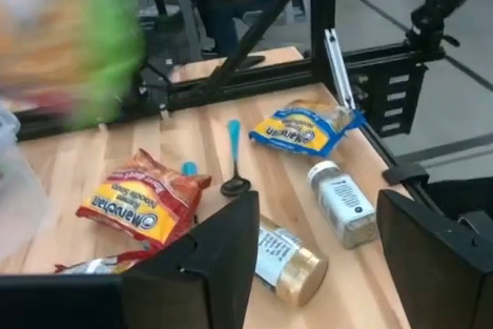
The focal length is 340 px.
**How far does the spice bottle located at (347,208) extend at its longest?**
About 0.115 m

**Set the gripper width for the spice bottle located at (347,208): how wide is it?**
About 0.052 m

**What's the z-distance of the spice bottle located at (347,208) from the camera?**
About 0.386 m

